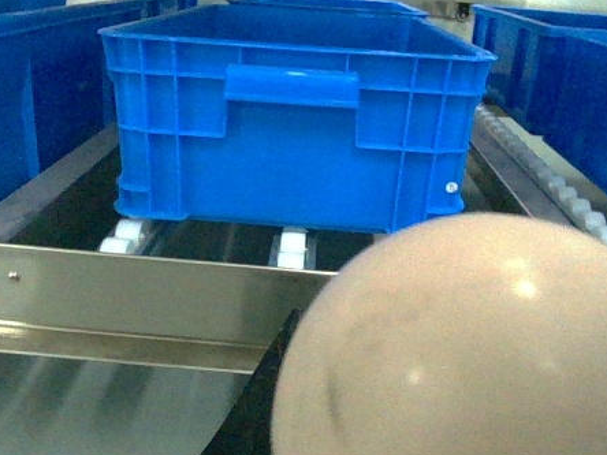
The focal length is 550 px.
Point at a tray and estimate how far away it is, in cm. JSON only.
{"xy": [285, 109], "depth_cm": 44.2}
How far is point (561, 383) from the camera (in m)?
0.07
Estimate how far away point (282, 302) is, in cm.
40.4
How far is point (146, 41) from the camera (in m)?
0.42
